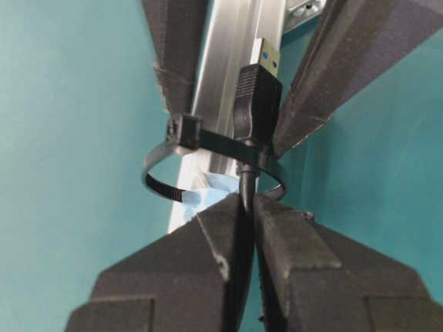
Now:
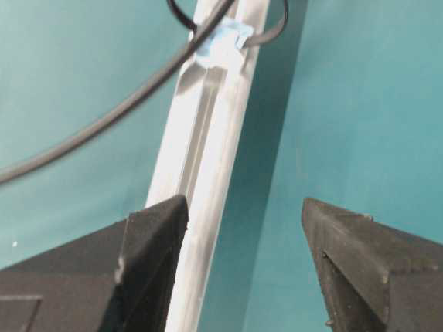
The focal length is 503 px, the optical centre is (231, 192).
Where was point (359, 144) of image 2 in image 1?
hidden
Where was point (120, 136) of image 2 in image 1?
hidden
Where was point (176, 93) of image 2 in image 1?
hidden
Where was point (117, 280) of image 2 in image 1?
on the gripper
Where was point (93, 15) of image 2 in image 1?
[70, 165]
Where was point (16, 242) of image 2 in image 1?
out of view
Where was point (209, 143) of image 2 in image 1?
hidden
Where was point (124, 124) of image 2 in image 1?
hidden
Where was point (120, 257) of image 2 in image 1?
on the gripper
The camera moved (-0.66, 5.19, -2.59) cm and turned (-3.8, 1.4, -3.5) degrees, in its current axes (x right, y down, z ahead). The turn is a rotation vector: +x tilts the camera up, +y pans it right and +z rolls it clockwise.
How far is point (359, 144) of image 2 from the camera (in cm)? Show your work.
Same point in image 1: hidden, so can't triangulate
Estimated depth ≈ 23.4 cm
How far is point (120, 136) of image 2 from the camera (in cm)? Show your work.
Same point in image 1: hidden, so can't triangulate
Estimated depth ≈ 21.9 cm
